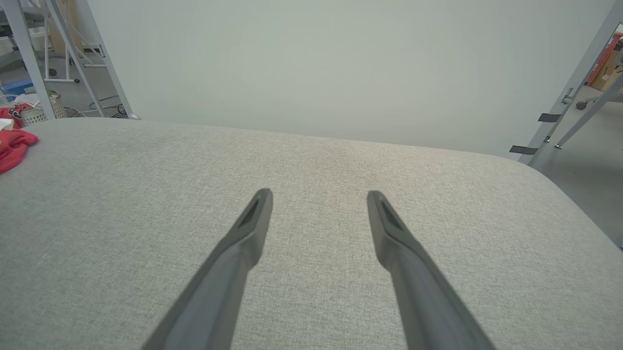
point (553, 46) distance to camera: 46.3 centimetres
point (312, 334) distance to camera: 18.7 centimetres
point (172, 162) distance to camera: 35.4 centimetres
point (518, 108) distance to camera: 54.8 centimetres
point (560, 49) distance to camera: 46.2 centimetres
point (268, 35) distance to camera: 55.0 centimetres
